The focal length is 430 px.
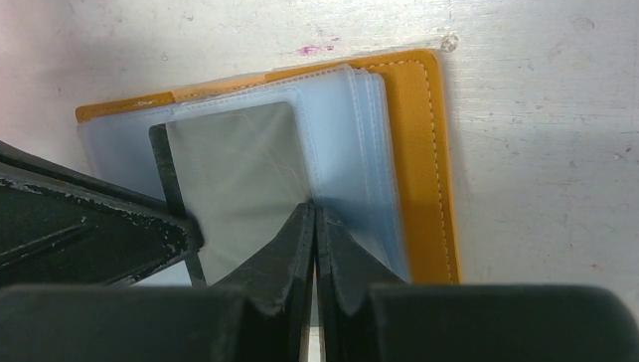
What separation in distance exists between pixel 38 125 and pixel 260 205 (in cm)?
13.7

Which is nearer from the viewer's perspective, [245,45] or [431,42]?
[431,42]

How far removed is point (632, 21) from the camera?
3.87 inches

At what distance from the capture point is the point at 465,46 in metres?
0.116

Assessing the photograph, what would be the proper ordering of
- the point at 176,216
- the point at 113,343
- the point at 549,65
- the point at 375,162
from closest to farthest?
the point at 113,343, the point at 549,65, the point at 375,162, the point at 176,216

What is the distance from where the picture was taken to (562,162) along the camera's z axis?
0.116 m

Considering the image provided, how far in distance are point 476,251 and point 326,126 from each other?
2.43 inches

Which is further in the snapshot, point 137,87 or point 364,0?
point 137,87

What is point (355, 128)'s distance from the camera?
0.134 m

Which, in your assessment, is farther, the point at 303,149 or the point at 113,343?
the point at 303,149

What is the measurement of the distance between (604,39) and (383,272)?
79 mm

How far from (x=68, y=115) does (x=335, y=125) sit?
0.141 m

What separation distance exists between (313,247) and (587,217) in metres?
0.076

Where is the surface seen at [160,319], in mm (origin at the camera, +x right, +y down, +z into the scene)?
(-12, 10, 33)

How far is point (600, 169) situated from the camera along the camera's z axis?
11.3 cm

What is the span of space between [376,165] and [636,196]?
7.0 centimetres

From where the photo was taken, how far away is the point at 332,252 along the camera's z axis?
9.9 centimetres

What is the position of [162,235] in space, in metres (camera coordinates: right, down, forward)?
(-0.056, 0.019, 0.156)

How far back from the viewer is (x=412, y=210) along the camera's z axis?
0.135 m

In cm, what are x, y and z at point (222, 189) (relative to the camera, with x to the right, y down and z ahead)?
(-3.7, 0.3, 16.4)

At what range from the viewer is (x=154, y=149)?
0.174 metres

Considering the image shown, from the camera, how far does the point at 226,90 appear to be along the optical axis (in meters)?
0.156

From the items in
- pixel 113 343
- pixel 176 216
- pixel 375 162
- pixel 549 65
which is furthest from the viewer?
pixel 176 216
